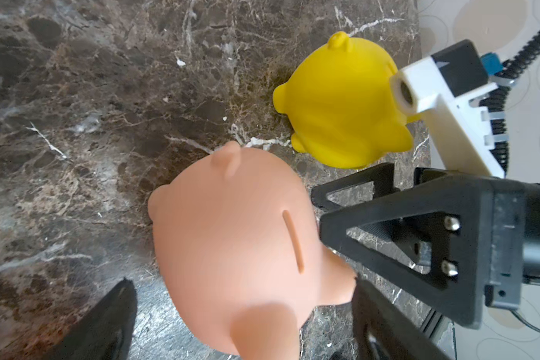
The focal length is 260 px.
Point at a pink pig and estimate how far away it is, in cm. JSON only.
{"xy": [247, 266], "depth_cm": 12.3}
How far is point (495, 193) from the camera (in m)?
0.119
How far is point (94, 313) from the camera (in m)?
0.076
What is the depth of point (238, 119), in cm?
24.2
